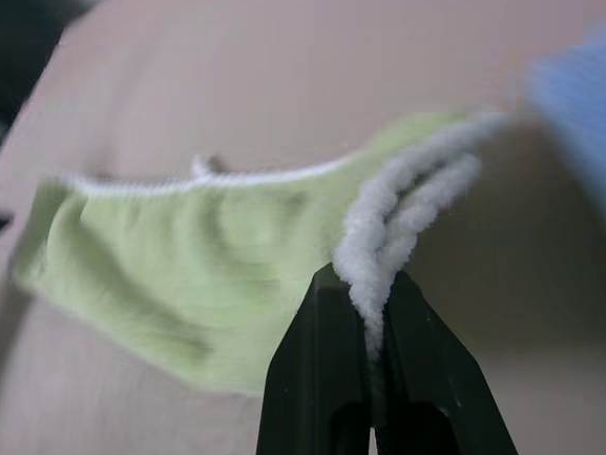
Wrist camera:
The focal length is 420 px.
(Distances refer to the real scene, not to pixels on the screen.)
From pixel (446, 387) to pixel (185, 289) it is 18.4 cm.
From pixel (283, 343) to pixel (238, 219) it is 15.3 cm.
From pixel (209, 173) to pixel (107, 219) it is 10.2 cm.
